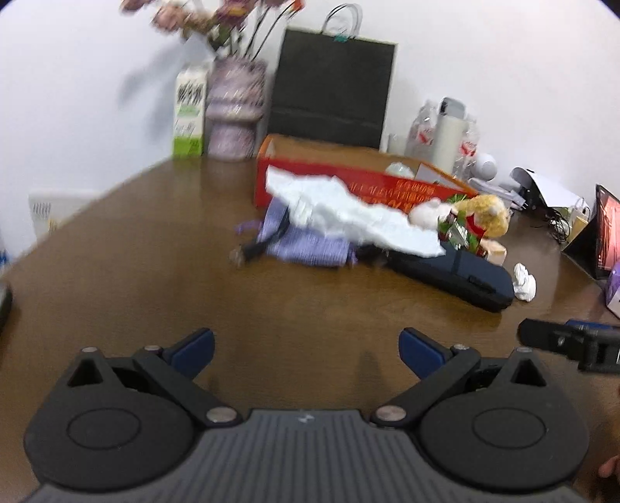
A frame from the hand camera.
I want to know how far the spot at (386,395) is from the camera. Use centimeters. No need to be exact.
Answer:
15 centimeters
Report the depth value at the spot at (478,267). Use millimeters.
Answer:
251 millimeters
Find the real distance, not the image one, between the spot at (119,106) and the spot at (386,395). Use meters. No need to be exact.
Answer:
0.91 meters
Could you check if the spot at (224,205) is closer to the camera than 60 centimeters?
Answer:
yes
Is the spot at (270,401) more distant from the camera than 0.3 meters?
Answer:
no
